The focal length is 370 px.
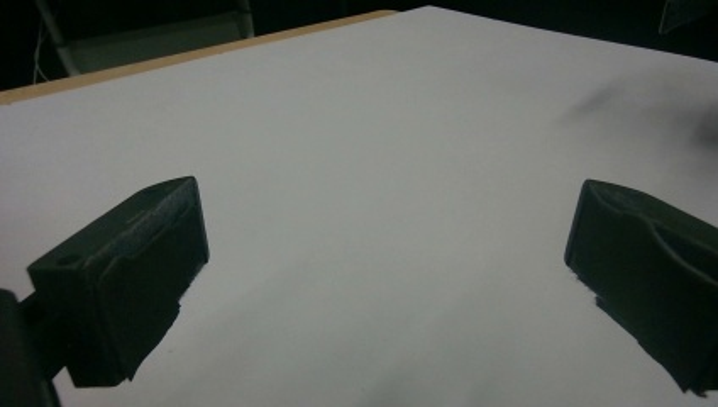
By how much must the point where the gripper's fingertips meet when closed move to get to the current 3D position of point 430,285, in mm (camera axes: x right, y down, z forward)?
(23, 31, 56)

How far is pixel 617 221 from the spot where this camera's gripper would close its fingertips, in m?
0.058

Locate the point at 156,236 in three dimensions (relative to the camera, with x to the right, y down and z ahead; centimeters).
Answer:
(-3.8, 0.6, 6.9)

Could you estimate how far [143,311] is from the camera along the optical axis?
65mm

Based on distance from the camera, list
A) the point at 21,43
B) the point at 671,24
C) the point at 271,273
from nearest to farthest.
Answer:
the point at 271,273 → the point at 671,24 → the point at 21,43

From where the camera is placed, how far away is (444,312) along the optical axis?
15.7 cm

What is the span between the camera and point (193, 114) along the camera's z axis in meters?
0.307

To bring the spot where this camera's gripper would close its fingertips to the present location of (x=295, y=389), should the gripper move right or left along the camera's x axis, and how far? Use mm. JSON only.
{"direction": "left", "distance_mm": 33}

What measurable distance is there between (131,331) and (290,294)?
10.2 cm

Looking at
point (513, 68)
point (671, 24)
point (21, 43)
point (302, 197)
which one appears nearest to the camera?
point (302, 197)

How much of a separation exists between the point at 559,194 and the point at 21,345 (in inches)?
9.92

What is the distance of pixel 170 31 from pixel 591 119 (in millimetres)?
1741

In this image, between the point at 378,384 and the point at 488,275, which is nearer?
the point at 378,384

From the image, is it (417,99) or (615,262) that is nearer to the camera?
(615,262)

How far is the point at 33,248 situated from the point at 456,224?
216 mm

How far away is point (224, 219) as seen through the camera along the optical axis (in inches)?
7.92

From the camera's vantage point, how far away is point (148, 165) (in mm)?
242

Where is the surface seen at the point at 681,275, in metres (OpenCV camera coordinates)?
(0.054, 0.012, 0.061)

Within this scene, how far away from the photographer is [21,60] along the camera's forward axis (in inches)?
53.06

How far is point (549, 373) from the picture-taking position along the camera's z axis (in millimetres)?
137

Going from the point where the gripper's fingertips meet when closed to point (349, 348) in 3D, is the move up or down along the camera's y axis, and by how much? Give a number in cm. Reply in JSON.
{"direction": "down", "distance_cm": 5.0}

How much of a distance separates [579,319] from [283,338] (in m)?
0.126

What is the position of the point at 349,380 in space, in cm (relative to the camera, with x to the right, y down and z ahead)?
(-0.3, 6.4, 13.2)

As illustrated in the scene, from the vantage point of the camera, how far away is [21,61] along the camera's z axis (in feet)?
4.427

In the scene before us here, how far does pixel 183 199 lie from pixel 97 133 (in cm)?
25.9

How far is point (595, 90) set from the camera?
1.226 feet
